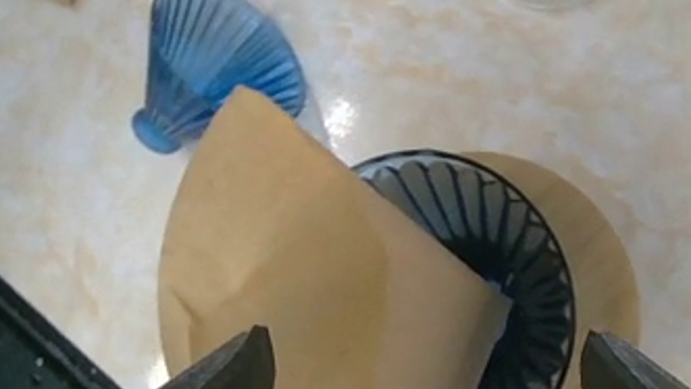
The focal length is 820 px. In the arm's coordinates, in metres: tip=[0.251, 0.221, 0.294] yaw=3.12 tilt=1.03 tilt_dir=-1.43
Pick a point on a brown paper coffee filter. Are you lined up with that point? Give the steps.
Brown paper coffee filter: pixel (284, 242)
Spot straight below the gripper: (480, 351)
Offset right in the image: about -0.045 m
Offset up in the image: about 0.026 m
Image right, in the arm's axes = (cos(yaw), sin(yaw)) = (cos(3.12), sin(3.12)) = (-1.000, 0.022)
Image up, in the arm's axes = (-sin(yaw), cos(yaw)) = (-0.022, -1.000)
Move = offset right * image right + offset up * image up = -0.045 * (-1.000, 0.022) + 0.026 * (-0.022, -1.000) = (0.044, -0.027) m
Target = tip + move = (0.251, 0.221) + (0.044, -0.027) = (0.295, 0.194) m
Distance to move = sqrt(0.044^2 + (-0.027)^2) = 0.052 m
Lined up (within 0.02 m)? 0.052 >= 0.02, so no
